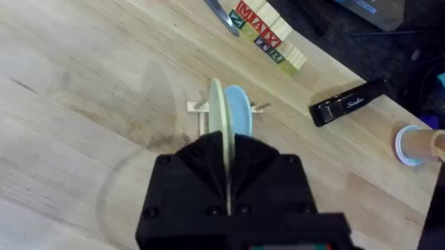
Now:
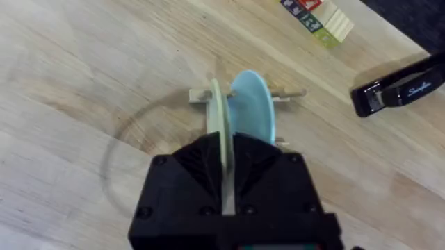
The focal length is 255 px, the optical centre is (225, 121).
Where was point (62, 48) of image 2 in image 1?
[91, 69]
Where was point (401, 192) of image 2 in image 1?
[355, 188]
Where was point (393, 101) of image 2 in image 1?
[338, 113]
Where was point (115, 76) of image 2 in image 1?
[130, 92]
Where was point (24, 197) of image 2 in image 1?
[51, 186]
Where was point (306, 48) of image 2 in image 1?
[274, 74]
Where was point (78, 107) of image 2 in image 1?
[100, 115]
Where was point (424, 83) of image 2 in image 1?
[358, 99]
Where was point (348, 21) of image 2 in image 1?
[303, 56]
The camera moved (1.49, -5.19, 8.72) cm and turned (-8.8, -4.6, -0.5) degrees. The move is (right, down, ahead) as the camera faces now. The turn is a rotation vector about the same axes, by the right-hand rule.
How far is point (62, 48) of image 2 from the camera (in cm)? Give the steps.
In image 1: (91, 69)
Lens distortion: small
Without the rotation = (91, 69) rotated by (8.8, 4.6, 0.5) degrees = (112, 28)
Disparity in x = 112 - 62 = 50 px
Pixels from centre = 112 - 225 = -113 px
Depth = (focal length * move right - pixels from centre * move ahead) / disparity = (255 * 1.49 - (-113) * 8.72) / 50 = (379.95 - (-985.36)) / 50 = 1365.31 / 50 = 27.3 cm
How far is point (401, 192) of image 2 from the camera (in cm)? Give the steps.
In image 1: (355, 188)
Lens distortion: small
Without the rotation = (355, 188) rotated by (8.8, 4.6, 0.5) degrees = (377, 151)
Disparity in y = 151 - 192 = -41 px
Pixels from centre = 151 - 121 = 30 px
Depth = (focal length * move down - pixels from centre * move ahead) / disparity = (255 * (-5.19) - 30 * 8.72) / (-41) = (-1323.45 - 261.6) / (-41) = -1585.05 / (-41) = 38.7 cm
